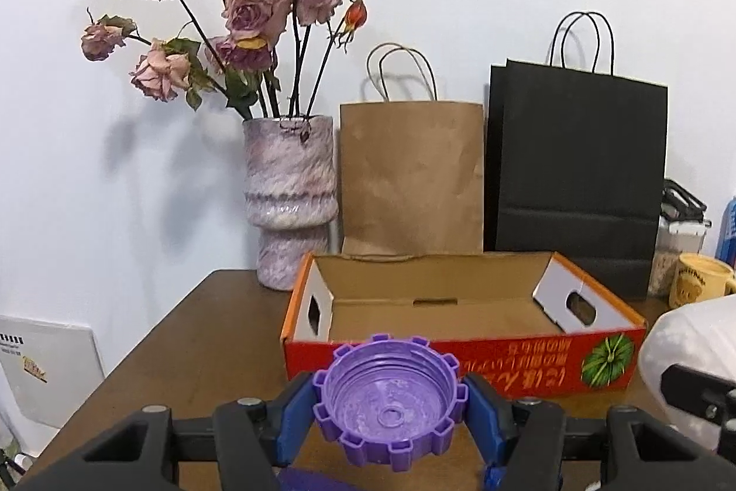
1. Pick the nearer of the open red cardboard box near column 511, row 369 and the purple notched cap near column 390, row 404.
the purple notched cap
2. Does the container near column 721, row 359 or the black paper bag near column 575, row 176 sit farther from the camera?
the black paper bag
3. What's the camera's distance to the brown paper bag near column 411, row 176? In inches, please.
23.5 in
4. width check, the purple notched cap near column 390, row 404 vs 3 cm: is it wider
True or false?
true
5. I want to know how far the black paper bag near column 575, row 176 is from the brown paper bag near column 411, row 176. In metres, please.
0.228 m
